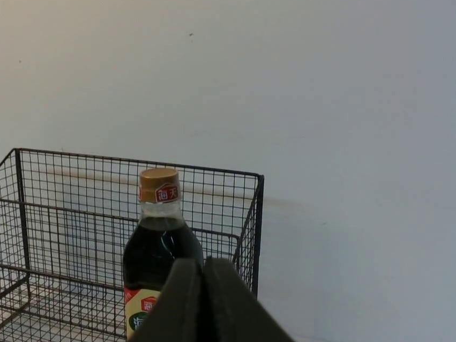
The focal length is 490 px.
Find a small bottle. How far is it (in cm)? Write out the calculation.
Pixel: (163, 242)
Edges: (124, 254), (201, 250)
Size in pixels = sqrt((201 - 124)^2 + (254 - 250)^2) = 77 px
Actual size ≈ 6.6 cm
Distance = focal length * actual size / size in pixels = 490 * 6.6 / 77 = 42.0 cm
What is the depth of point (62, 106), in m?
0.699
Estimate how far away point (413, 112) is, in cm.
54.4
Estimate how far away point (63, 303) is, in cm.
74.9
